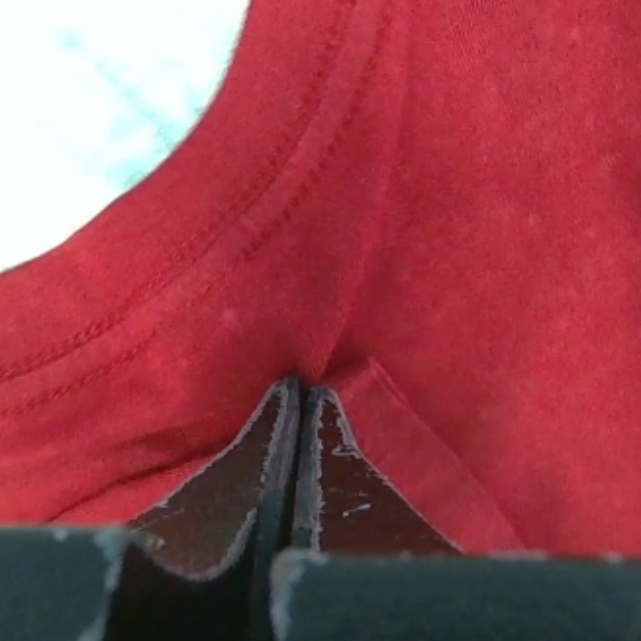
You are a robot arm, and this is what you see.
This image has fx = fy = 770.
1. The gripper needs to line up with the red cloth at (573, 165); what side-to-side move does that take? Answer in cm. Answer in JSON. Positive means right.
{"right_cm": 5.2}
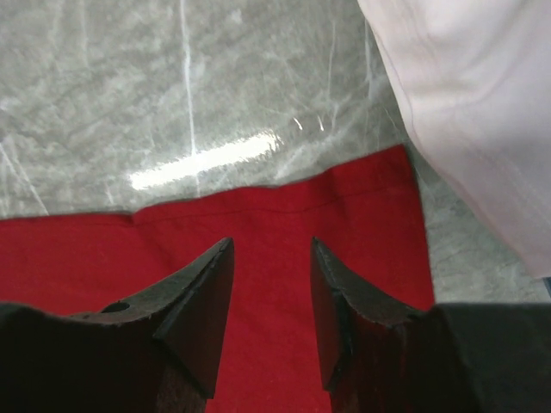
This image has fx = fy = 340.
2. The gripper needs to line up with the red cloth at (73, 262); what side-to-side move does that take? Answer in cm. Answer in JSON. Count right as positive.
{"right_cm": -16.8}
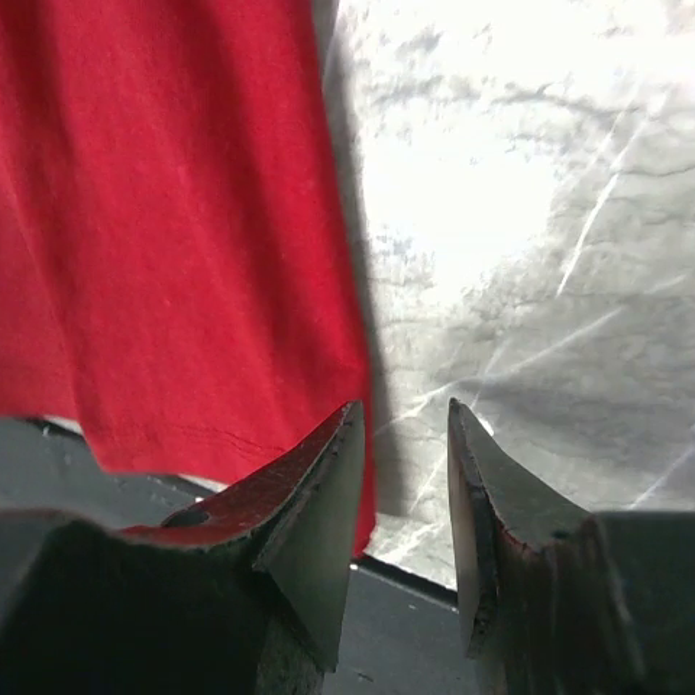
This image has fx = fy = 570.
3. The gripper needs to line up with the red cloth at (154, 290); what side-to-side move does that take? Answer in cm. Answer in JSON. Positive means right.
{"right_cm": -8.8}
